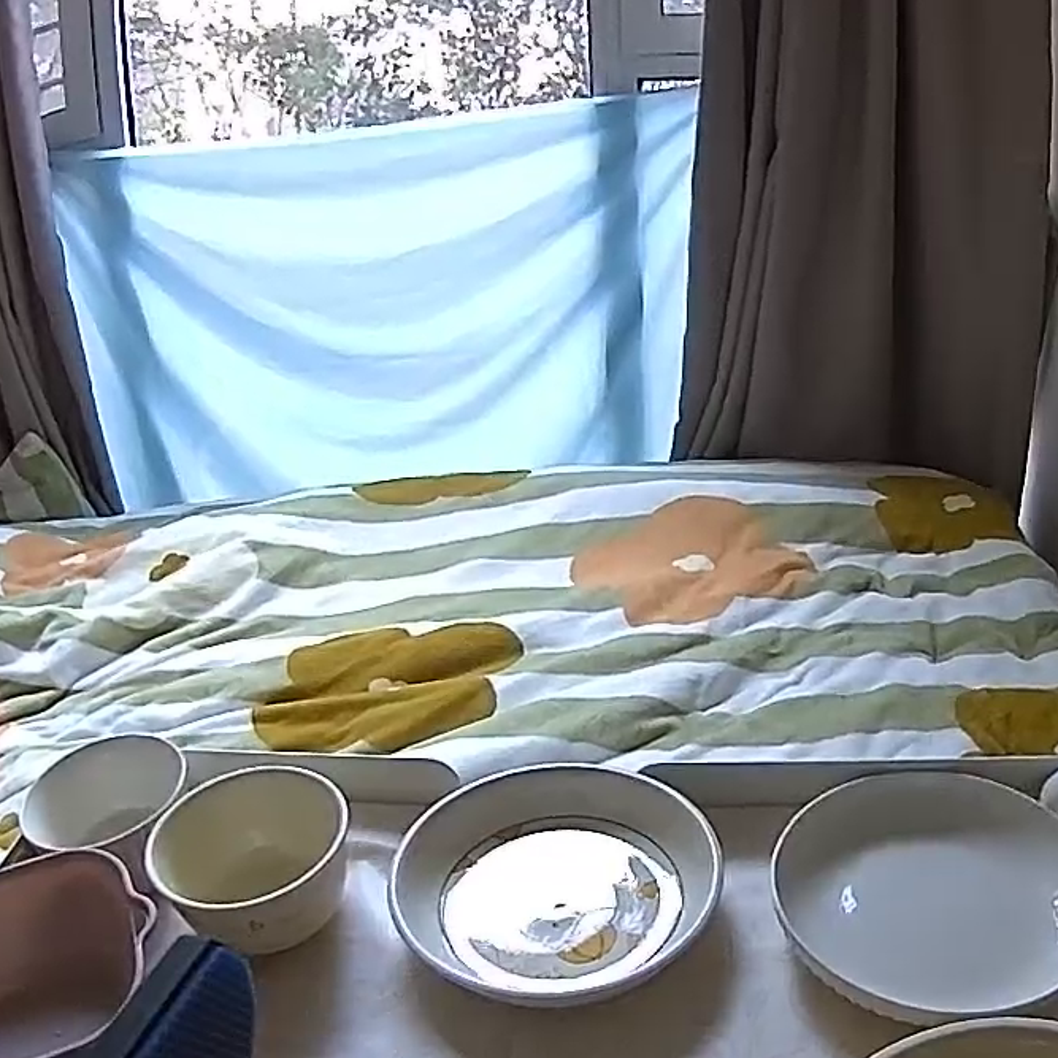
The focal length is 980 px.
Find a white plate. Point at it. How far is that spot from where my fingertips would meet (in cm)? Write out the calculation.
Where the fingertips would meet: at (667, 941), depth: about 12.9 cm
White plate: at (546, 882), depth: about 51.7 cm
Ahead = object depth - fingertip depth = 51.7 - 12.9 = 38.8 cm
Right of the fingertips: about -6.2 cm
Down from the fingertips: about 7.7 cm
Distance = sqrt(ahead^2 + right^2 + down^2) = sqrt(38.8^2 + (-6.2)^2 + 7.7^2) = 40.0 cm
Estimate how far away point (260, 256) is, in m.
1.461
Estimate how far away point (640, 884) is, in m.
0.515
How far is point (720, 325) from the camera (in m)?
1.435
